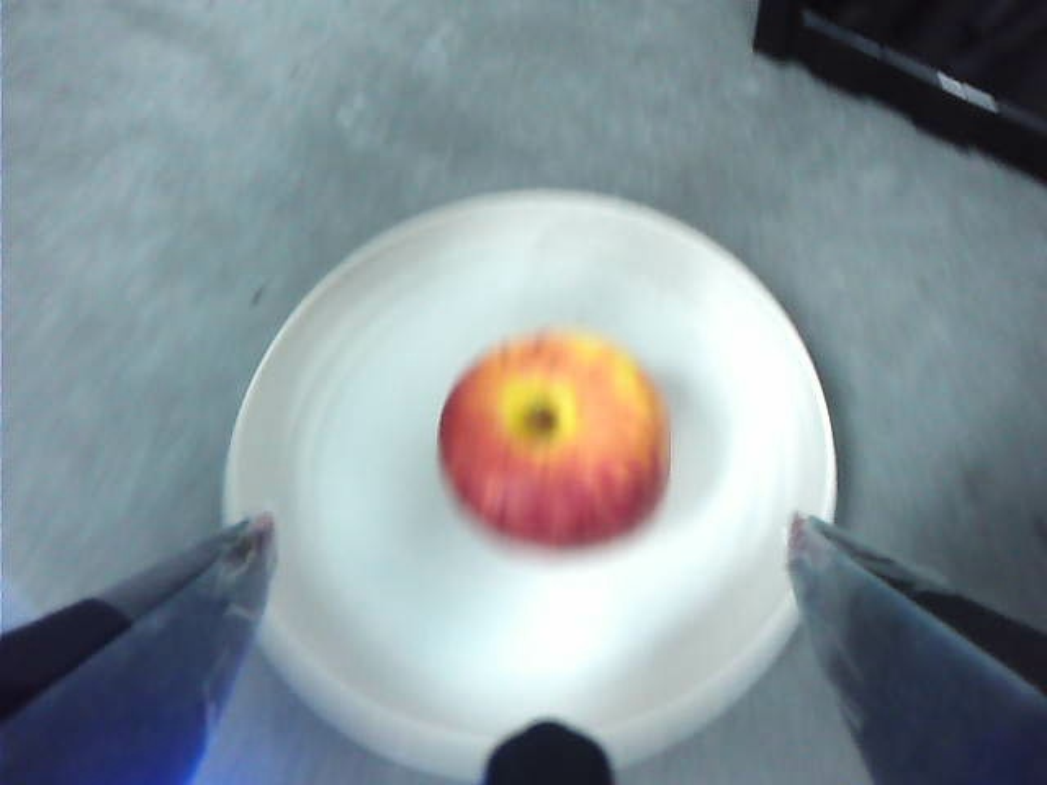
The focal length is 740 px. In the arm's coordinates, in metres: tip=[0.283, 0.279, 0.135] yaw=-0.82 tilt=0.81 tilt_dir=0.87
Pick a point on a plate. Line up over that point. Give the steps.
Plate: at (431, 636)
Going straight down, the gripper lands at: (575, 622)
Gap right in the image ≈ -0.007 m
Gap up in the image ≈ -0.022 m
Image right, in the arm's axes = (cos(yaw), sin(yaw)) = (cos(-0.82), sin(-0.82)) = (0.682, -0.731)
Image up, in the arm's axes = (-sin(yaw), cos(yaw)) = (0.731, 0.682)
Move = gap right × image right + gap up × image up = -0.007 × (0.682, -0.731) + (-0.022) × (0.731, 0.682) = (-0.021, -0.010) m
Goal = tip + move = (0.283, 0.279) + (-0.021, -0.010) = (0.262, 0.269) m
Distance to move = √((-0.021)² + (-0.010)²) = 0.023 m
Lined up before the move (within 0.02 m)? 0.023 ≥ 0.02, so no
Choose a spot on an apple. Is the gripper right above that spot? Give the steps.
Apple: at (553, 426)
Going straight down, the gripper lands at: (575, 622)
Gap right in the image ≈ -0.001 m
Gap up in the image ≈ 0.042 m
Image right, in the arm's axes = (cos(yaw), sin(yaw)) = (cos(-0.82), sin(-0.82)) = (0.682, -0.731)
Image up, in the arm's axes = (-sin(yaw), cos(yaw)) = (0.731, 0.682)
Move = gap right × image right + gap up × image up = -0.001 × (0.682, -0.731) + 0.042 × (0.731, 0.682) = (0.030, 0.029) m
Goal = tip + move = (0.283, 0.279) + (0.030, 0.029) = (0.313, 0.308) m
Distance to move = √(0.030² + 0.029²) = 0.042 m
Lined up (within 0.02 m)? 0.042 ≥ 0.02, so no
